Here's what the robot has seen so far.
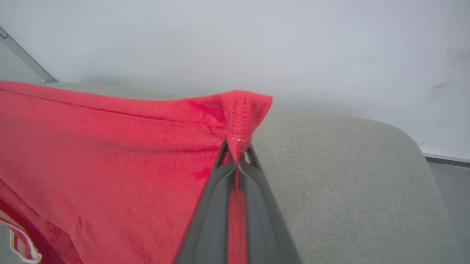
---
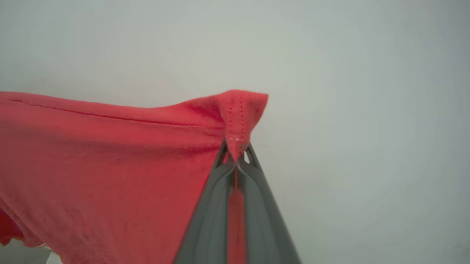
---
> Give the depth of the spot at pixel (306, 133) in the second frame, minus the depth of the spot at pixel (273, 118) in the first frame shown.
-5.7 inches
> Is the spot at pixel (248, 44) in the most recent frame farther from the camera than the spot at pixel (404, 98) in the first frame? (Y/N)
N
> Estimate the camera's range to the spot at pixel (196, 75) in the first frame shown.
22.1 inches
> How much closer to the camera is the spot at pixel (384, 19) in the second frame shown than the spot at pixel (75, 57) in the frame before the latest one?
14.7 inches
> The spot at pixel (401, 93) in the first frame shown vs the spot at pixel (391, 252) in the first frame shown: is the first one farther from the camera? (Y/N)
Y
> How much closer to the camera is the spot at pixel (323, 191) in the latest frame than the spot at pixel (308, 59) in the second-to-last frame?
6.3 inches
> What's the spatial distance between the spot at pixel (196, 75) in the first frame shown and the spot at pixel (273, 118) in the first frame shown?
11.8 inches
